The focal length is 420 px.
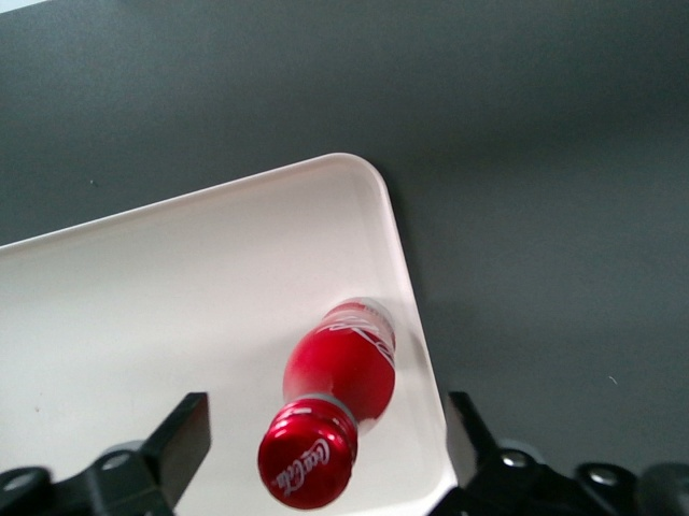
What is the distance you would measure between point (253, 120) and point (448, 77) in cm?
14.5

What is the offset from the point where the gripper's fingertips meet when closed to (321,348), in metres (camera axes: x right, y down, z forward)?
(-0.002, -0.017, 0.014)

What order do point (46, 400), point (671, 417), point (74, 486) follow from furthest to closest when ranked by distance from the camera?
point (46, 400) > point (671, 417) > point (74, 486)

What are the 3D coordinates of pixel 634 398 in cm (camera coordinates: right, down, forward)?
(19.9, 9.8, 28.7)

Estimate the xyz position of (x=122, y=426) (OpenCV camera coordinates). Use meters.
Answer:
(-0.174, 0.129, 0.315)

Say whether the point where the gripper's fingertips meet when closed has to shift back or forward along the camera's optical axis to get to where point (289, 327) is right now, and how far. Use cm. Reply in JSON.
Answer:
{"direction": "forward", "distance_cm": 14.9}

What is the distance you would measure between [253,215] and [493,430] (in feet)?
0.764

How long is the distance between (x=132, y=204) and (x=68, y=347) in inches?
4.81

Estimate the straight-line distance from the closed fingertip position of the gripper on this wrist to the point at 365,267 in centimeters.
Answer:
15.4

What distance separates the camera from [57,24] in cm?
31.7

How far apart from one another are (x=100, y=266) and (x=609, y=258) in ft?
1.225

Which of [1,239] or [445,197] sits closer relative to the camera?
[445,197]

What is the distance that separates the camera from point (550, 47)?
0.290 metres

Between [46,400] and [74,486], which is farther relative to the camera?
[46,400]

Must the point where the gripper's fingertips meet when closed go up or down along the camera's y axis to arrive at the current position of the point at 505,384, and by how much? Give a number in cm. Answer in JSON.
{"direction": "down", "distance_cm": 3.6}

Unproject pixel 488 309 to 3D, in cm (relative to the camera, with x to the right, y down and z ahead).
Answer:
(9.8, 3.6, 29.4)

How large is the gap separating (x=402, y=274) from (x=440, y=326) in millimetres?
46

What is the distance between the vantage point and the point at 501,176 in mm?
293

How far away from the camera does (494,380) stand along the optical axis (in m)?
0.294

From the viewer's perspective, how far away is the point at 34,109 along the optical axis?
0.320m

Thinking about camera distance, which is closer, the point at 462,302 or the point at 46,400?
the point at 462,302

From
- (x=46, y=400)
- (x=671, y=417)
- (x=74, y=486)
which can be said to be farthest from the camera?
(x=46, y=400)

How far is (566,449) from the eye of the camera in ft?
0.953

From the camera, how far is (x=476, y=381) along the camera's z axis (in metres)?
0.295

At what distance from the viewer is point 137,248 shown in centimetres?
31.3

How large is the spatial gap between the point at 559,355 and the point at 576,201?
0.358 ft

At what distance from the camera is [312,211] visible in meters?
0.302
